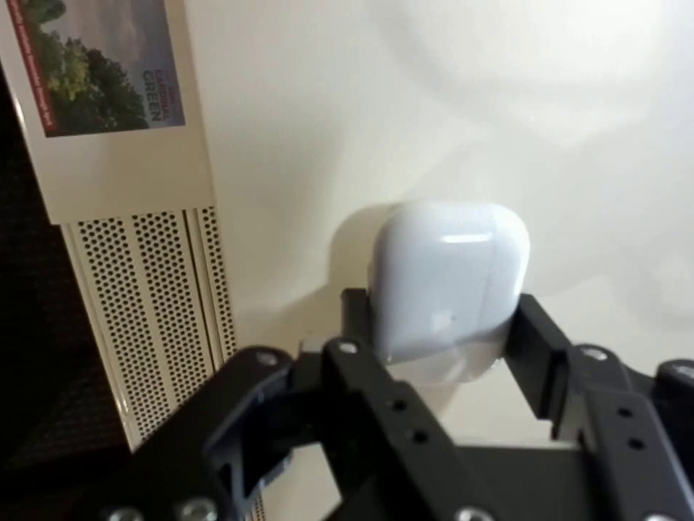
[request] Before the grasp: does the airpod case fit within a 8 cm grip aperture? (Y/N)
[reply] Y
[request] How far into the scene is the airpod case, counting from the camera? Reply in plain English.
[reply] The depth is 14.8 cm.
